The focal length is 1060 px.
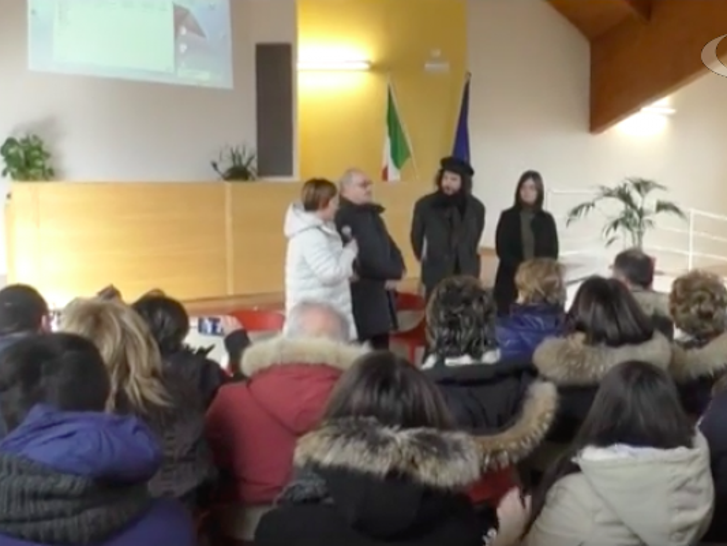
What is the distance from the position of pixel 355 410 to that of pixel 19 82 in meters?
7.40

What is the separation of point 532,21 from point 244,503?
9.31m

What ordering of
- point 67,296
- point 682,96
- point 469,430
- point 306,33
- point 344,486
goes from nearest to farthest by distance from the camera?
1. point 344,486
2. point 469,430
3. point 67,296
4. point 306,33
5. point 682,96

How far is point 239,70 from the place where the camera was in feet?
30.3

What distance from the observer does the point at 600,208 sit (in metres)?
11.7

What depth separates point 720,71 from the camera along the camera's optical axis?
39.8 feet

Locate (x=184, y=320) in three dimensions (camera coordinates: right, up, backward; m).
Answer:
(-0.47, -0.12, -2.79)

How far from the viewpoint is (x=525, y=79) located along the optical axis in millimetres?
11096

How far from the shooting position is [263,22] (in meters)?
9.25

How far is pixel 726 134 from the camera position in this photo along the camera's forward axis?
12813mm

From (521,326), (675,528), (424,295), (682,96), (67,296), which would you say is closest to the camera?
(675,528)

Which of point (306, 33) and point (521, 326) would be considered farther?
point (306, 33)

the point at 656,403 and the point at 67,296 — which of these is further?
the point at 67,296

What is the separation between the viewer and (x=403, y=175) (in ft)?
32.9

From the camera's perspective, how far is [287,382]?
2.41m

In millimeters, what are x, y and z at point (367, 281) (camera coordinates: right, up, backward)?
(19, -41, -4923)

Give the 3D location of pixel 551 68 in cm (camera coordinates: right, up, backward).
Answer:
(200, 216, -1124)

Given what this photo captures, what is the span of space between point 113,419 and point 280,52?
7.93 meters

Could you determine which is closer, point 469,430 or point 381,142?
point 469,430

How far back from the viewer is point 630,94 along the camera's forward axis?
1076 centimetres

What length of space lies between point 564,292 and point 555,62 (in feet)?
26.7

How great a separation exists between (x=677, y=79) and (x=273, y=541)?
889 centimetres

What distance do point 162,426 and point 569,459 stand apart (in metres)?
0.86
